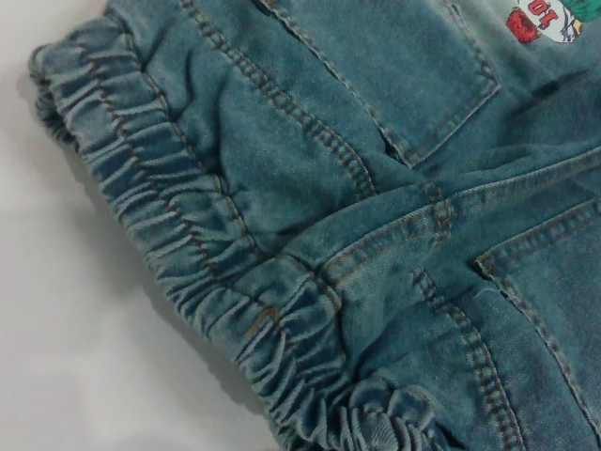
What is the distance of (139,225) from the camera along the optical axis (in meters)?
0.253

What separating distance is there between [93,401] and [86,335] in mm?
27

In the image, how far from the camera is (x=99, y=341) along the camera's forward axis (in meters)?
0.246

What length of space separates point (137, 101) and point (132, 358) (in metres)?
0.114

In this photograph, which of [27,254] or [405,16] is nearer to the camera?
[27,254]

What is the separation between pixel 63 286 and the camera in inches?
9.73

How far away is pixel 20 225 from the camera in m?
0.246

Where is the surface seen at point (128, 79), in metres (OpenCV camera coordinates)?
(-0.074, -0.067, 0.259)

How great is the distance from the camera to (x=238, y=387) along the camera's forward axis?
0.861 ft

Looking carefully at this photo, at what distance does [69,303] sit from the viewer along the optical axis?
24.6 centimetres

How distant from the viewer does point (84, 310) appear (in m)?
0.247

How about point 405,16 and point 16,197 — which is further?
point 405,16

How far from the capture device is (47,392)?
0.232 m

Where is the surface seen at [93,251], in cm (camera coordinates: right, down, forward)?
(-8.9, 1.0, 25.6)

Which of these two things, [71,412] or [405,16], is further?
[405,16]

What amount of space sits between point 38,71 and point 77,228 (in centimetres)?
6.9

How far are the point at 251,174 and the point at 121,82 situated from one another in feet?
0.234

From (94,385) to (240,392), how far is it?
64mm

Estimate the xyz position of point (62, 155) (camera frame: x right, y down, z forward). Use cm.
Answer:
(-10.5, -3.3, 26.2)

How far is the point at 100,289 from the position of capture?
253mm

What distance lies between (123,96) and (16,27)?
2.45 inches
